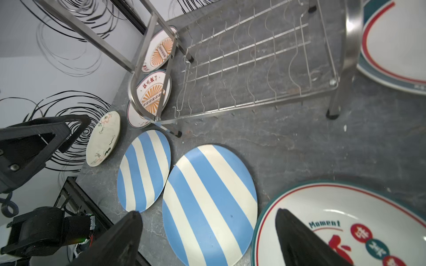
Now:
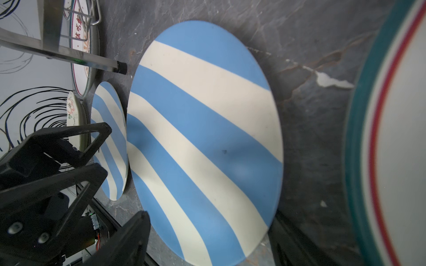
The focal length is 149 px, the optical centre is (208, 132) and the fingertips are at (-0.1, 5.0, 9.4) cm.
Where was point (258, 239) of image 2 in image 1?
[236, 261]
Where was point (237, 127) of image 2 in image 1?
[241, 209]
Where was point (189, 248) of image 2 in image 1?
[193, 258]
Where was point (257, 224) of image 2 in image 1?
[238, 251]
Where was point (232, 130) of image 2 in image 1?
[238, 209]
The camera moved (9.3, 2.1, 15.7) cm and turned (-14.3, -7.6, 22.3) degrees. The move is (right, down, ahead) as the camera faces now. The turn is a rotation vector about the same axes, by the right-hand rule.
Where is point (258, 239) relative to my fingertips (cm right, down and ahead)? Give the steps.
Same point in image 1: (236, 261)
Lens distortion: small, but non-square pixels can throw off triangulation
Depth ~ 9.1 cm
Right of the camera ~ 3.1 cm
Down from the camera ~ 6.2 cm
Offset = (right, down, depth) - fingertips = (3.1, 6.2, 9.1) - (-0.1, 5.0, 9.4) = (3.2, 1.2, -0.3) cm
Between the fingers? maybe
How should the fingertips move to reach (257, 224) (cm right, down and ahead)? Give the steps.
Same point in image 1: (238, 251)
Lens distortion: small, but non-square pixels can throw off triangulation
Depth ~ 9.2 cm
Right of the camera ~ 3.0 cm
Down from the camera ~ 5.4 cm
Offset = (right, down, depth) - fingertips = (3.0, 5.4, 9.2) - (-0.1, 5.0, 9.4) = (3.1, 0.4, -0.2) cm
Between the fingers? maybe
